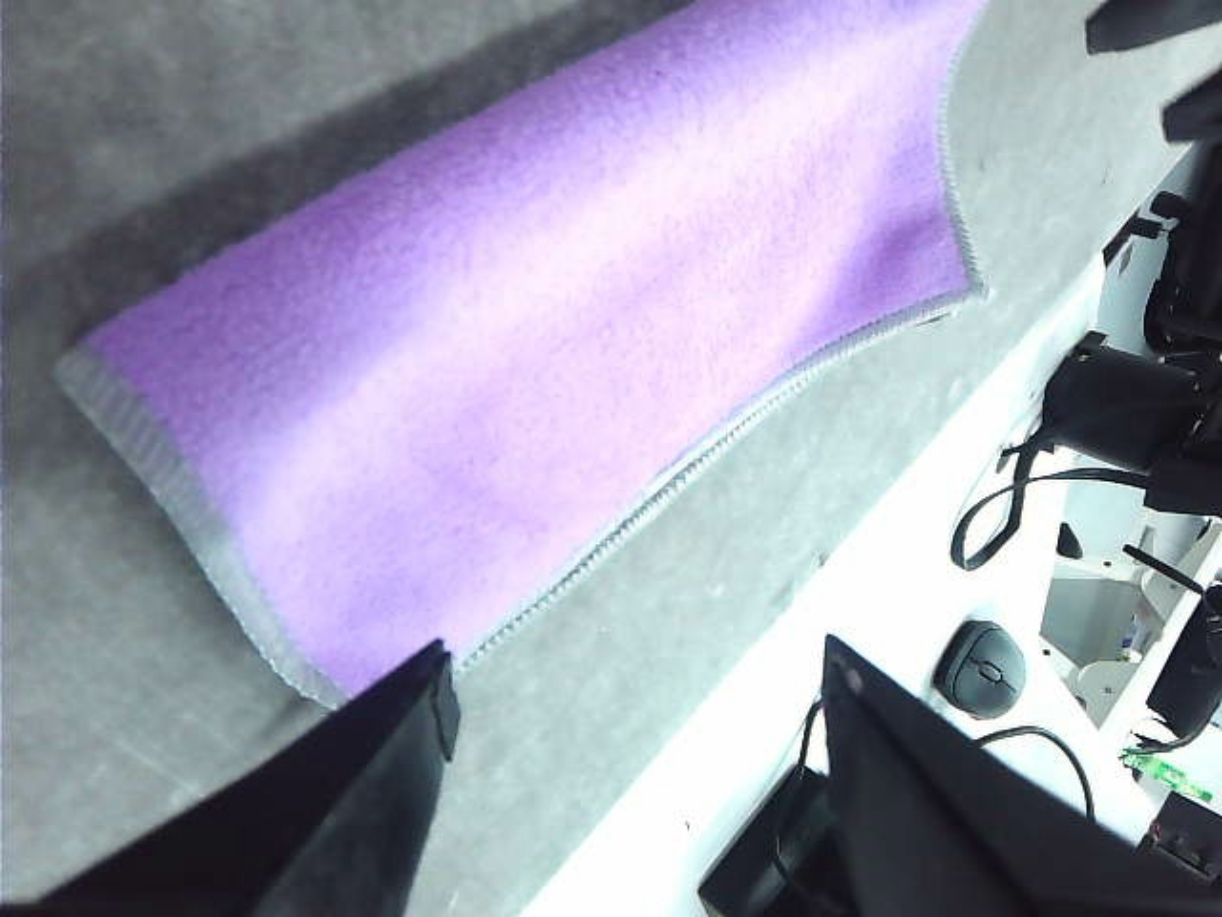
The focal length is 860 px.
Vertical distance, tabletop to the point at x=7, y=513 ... 0 cm
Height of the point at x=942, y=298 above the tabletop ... 3 cm
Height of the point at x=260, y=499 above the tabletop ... 2 cm
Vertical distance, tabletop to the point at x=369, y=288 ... 2 cm
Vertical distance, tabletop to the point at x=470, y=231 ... 2 cm
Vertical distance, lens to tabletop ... 14 cm
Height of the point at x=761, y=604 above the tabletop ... 0 cm
